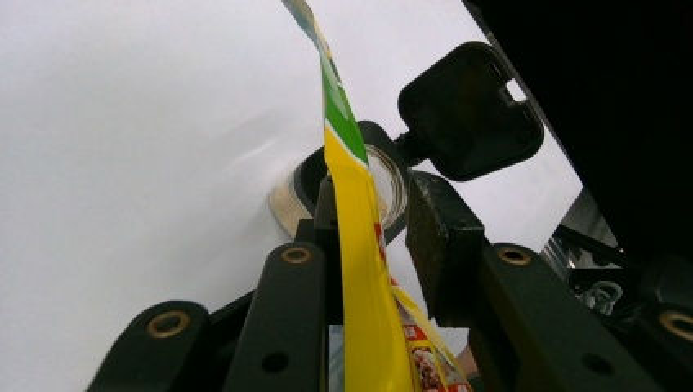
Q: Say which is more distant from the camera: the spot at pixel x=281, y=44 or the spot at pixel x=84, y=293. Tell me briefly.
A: The spot at pixel x=281, y=44.
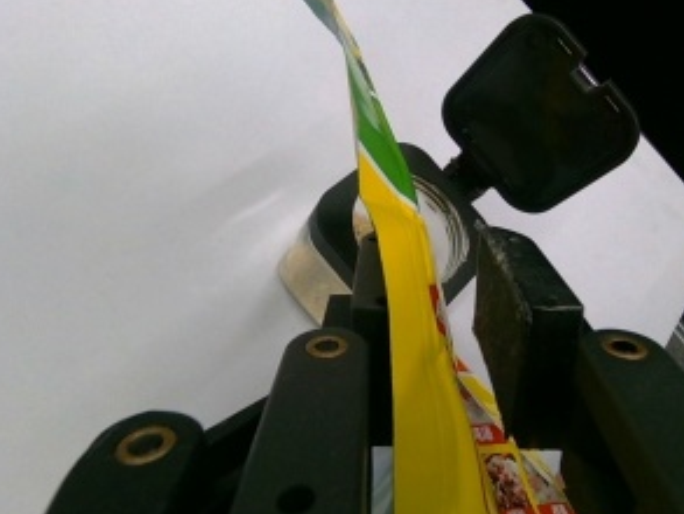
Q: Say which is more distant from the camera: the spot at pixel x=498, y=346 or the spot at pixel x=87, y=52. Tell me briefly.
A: The spot at pixel x=87, y=52.
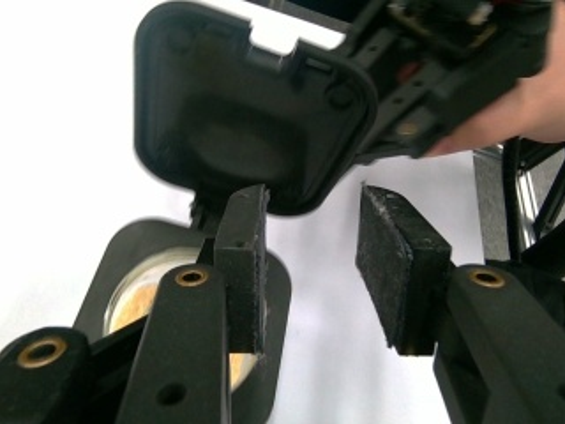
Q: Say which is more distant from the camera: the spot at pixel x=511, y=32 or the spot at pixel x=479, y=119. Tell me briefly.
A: The spot at pixel x=479, y=119.
